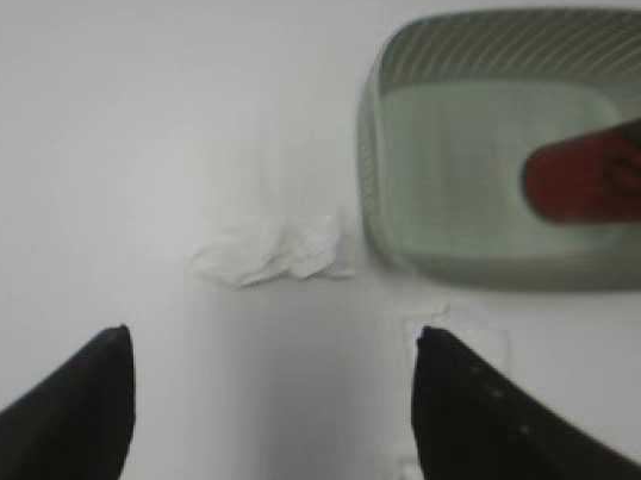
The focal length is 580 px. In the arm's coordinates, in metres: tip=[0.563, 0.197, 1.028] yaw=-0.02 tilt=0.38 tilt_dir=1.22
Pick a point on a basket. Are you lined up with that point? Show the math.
Basket: at (379, 186)
Going straight down, the gripper lands at: (216, 269)
Offset right in the picture: about 0.107 m
Offset up in the picture: about 0.055 m
Picture right, in the arm's axes = (cos(yaw), sin(yaw)) = (cos(-0.02), sin(-0.02)) = (1.000, -0.020)
Picture up, in the arm's axes = (-sin(yaw), cos(yaw)) = (0.020, 1.000)
Move = offset right * picture right + offset up * picture up = 0.107 * (1.000, -0.020) + 0.055 * (0.020, 1.000) = (0.108, 0.053) m
Target = tip + move = (0.563, 0.197) + (0.108, 0.053) = (0.671, 0.250) m
Length of the move = sqrt(0.108^2 + 0.053^2) = 0.120 m
Lined up (within 0.02 m)? 0.120 >= 0.02, so no
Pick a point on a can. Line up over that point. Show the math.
Can: at (587, 181)
Going straight down, the gripper lands at: (216, 269)
Offset right in the picture: about 0.210 m
Offset up in the picture: about 0.056 m
Picture right, in the arm's axes = (cos(yaw), sin(yaw)) = (cos(-0.02), sin(-0.02)) = (1.000, -0.020)
Picture up, in the arm's axes = (-sin(yaw), cos(yaw)) = (0.020, 1.000)
Move = offset right * picture right + offset up * picture up = 0.210 * (1.000, -0.020) + 0.056 * (0.020, 1.000) = (0.211, 0.052) m
Target = tip + move = (0.563, 0.197) + (0.211, 0.052) = (0.774, 0.249) m
Length of the move = sqrt(0.211^2 + 0.052^2) = 0.217 m
Lined up already (within 0.02 m)? 0.217 >= 0.02, so no
